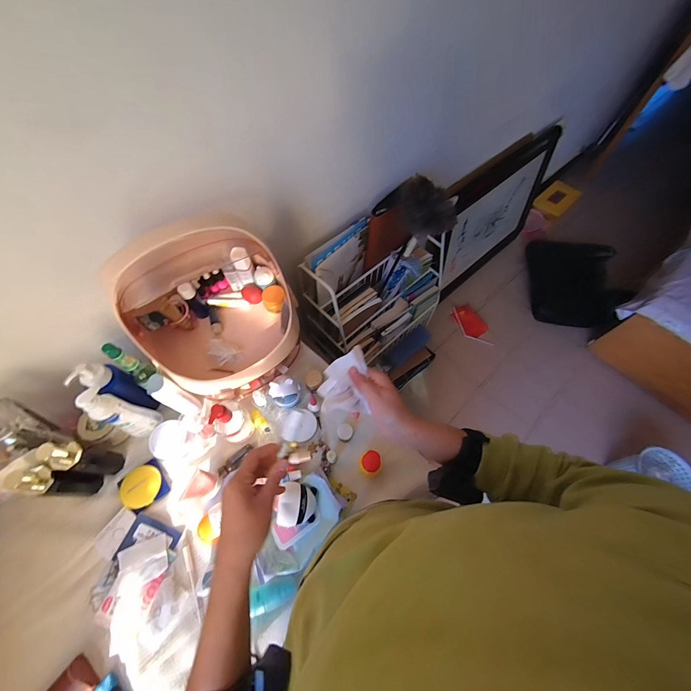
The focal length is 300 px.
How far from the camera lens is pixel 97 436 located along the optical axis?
2.039 ft

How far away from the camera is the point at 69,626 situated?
1.769 ft

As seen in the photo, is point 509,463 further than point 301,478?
No

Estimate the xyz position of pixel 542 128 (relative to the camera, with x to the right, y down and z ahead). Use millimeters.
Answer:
(921, -1012, 1424)

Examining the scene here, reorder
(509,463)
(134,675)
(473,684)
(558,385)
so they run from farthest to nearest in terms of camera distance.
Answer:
(558,385) → (134,675) → (509,463) → (473,684)

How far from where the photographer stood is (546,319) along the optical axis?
1716 mm

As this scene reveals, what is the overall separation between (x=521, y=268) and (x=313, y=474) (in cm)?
188.9

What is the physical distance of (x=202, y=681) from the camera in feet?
0.936

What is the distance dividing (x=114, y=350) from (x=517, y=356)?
1717 mm

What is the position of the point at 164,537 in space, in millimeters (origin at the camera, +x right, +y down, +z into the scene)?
(-352, 372, 592)

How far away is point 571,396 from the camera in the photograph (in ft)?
5.029

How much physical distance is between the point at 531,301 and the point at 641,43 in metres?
1.173

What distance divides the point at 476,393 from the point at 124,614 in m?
1.511

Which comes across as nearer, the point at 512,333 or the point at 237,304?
the point at 237,304

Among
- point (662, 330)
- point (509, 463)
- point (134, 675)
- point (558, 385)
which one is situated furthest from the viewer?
point (558, 385)

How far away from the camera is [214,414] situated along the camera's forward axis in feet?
1.859

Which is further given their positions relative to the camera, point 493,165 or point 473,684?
point 493,165

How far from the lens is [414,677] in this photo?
19.2cm

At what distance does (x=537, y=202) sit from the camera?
2076mm

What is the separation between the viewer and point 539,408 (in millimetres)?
1505

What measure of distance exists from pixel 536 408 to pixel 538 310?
57.6cm

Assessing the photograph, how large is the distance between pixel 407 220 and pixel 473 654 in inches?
33.58

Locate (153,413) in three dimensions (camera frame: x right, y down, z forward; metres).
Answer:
(-0.417, 0.148, 0.661)
